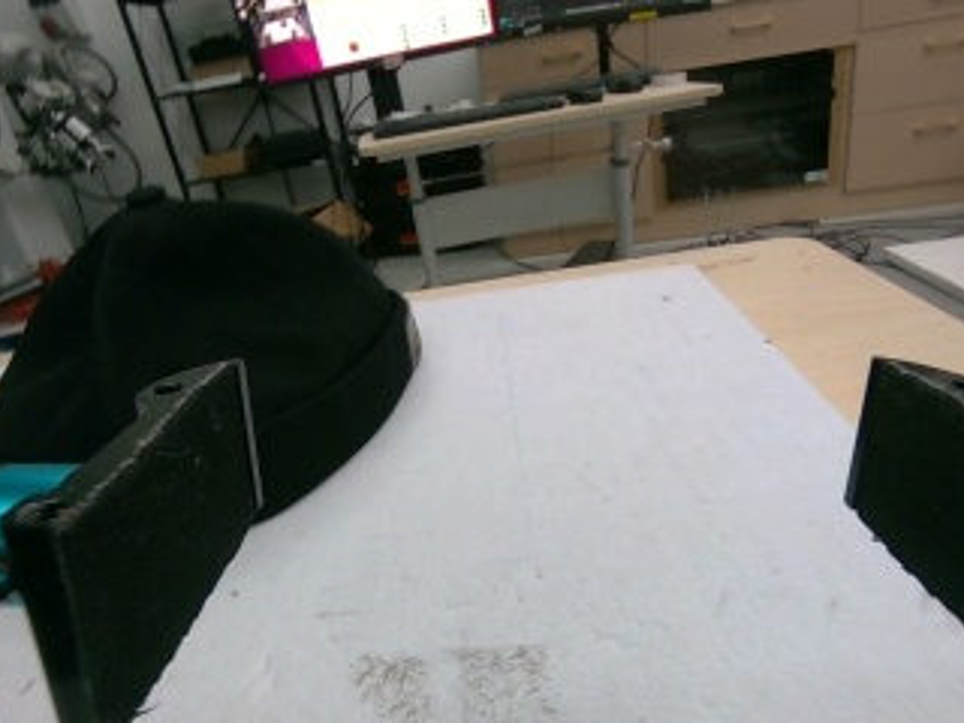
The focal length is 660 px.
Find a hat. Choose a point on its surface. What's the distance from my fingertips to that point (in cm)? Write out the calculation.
Where the fingertips would meet: pixel (533, 398), depth ≈ 11.2 cm
Hat: pixel (203, 281), depth ≈ 26.9 cm
Forward = object depth - fingertip depth = 26.9 - 11.2 = 15.7 cm
Right of the fingertips ≈ -12.4 cm
Down from the fingertips ≈ -3.9 cm
Distance = √(forward² + right² + down²) = √(15.7² + (-12.4)² + (-3.9)²) = 20.4 cm
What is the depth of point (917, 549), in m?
0.082
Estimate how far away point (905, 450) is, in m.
0.083
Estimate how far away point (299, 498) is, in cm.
24.8
